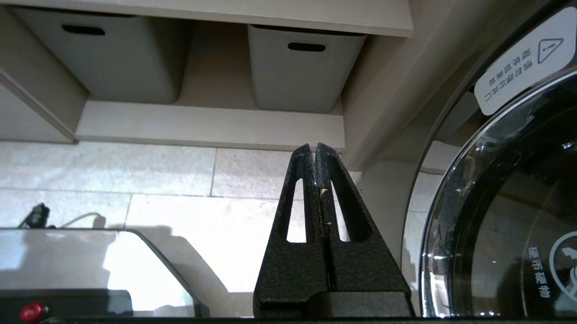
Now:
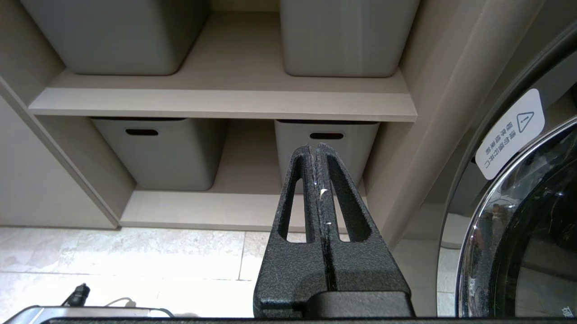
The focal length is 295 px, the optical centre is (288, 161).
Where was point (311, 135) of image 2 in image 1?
[289, 45]
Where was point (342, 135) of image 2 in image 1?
[324, 47]
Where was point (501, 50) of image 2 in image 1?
out of view
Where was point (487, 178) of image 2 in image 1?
[484, 113]
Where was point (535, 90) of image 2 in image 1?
[573, 9]
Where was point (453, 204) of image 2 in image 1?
[440, 133]
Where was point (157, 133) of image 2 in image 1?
[103, 32]
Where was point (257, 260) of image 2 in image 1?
[229, 178]
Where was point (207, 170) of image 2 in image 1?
[170, 80]
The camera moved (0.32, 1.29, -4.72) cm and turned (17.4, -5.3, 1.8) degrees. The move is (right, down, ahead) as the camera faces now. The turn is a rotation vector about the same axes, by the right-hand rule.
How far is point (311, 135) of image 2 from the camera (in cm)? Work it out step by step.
Match in image 1: (289, 45)
Lens distortion: small
Without the rotation = (289, 45) rotated by (-17.4, 5.3, -1.8) degrees = (314, 139)
Parallax in y = 139 - 135 = 4 px, too small to triangulate
Depth ≈ 71.0 cm
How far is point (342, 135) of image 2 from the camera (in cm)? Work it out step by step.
Match in image 1: (324, 47)
Lens distortion: small
Without the rotation = (324, 47) rotated by (-17.4, 5.3, -1.8) degrees = (347, 139)
Parallax in x = 347 - 342 = 5 px, too small to triangulate
Depth ≈ 71.2 cm
